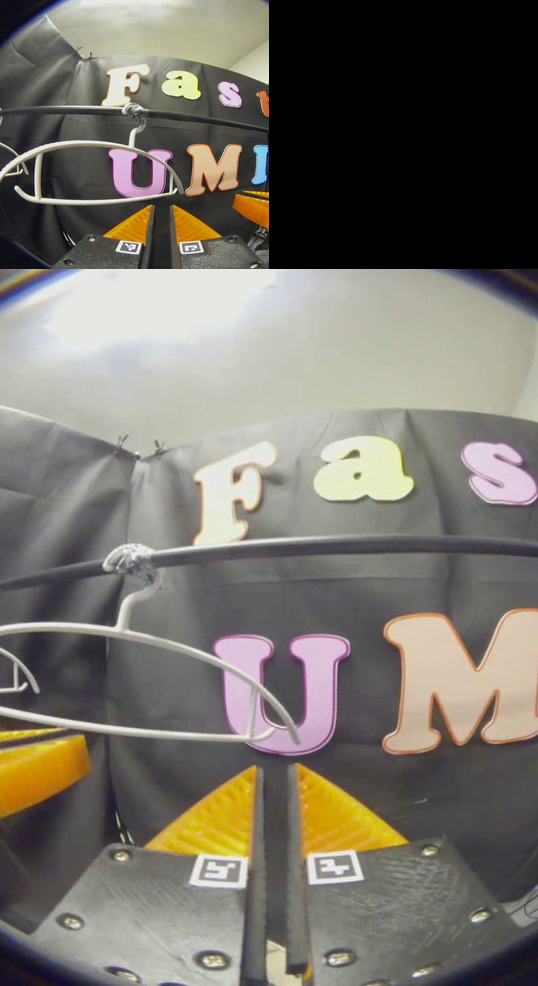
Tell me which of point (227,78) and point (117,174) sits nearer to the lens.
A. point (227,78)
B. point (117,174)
B
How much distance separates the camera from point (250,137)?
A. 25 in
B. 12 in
A
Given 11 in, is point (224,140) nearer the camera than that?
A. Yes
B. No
B
